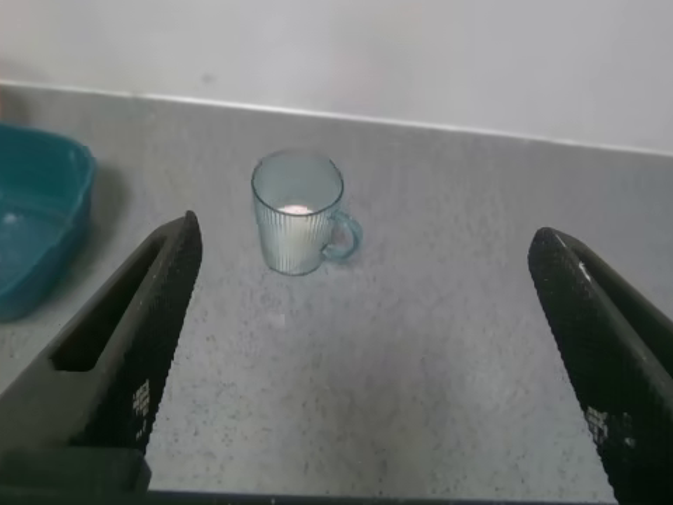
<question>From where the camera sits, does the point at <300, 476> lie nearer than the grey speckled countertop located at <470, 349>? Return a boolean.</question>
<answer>true</answer>
